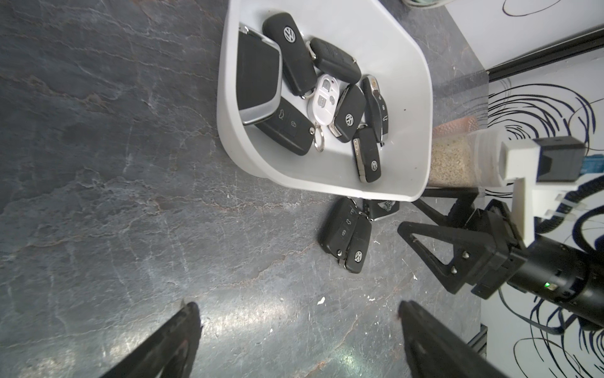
How far forward along the gripper's axis does the car key @ (332, 59) sit relative to the gripper's fingertips (inches)? Reply in plain English.

Along the tool axis, the car key @ (332, 59) sits beyond the tool tip by 7.3 inches.

In this image, is the white storage box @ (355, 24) less than 5 inches from the tips of the fingers? Reply YES or NO.

NO

Measure the sideways offset of the car key @ (332, 59) from the jaws. Give it in inches. Reply in plain English.

The lateral offset of the car key @ (332, 59) from the gripper fingertips is 1.3 inches right.

